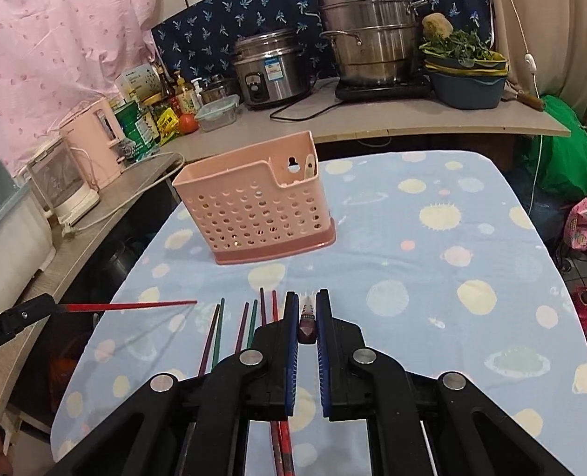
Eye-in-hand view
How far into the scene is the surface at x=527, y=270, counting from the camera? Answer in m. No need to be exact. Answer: around 0.26 m
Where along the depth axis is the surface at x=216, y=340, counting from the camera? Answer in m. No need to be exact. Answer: around 0.32 m
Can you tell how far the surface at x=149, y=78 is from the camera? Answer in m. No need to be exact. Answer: around 1.05 m
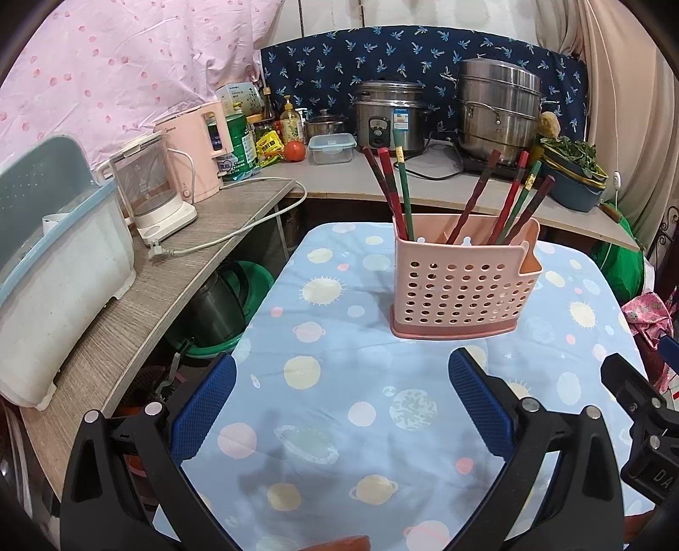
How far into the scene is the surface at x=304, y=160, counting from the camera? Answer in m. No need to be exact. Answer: around 0.83 m
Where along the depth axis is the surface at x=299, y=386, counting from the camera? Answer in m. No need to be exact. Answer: around 0.29 m
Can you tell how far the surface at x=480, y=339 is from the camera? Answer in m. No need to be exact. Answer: around 0.30 m
